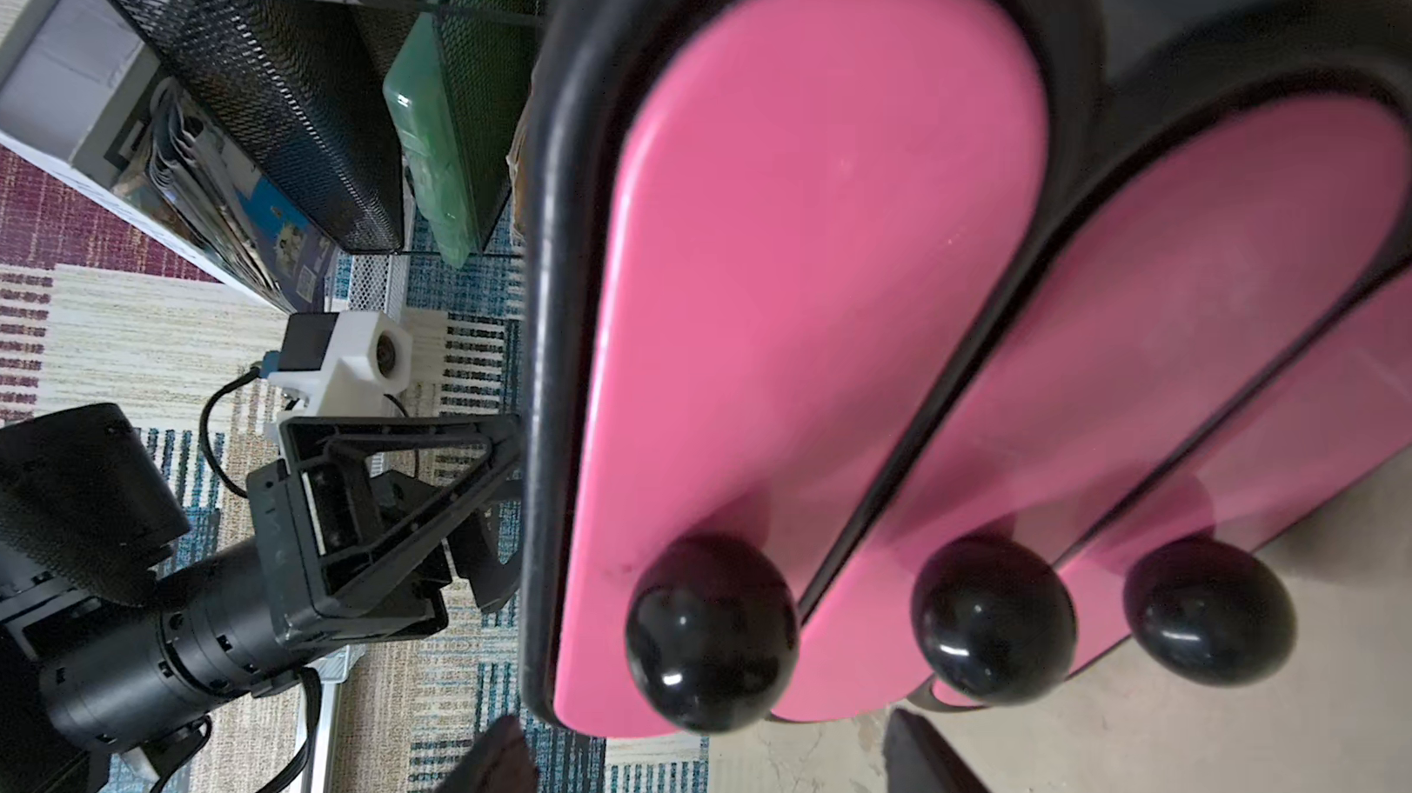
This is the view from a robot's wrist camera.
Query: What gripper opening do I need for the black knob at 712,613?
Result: Best guess: 0.03 meters.
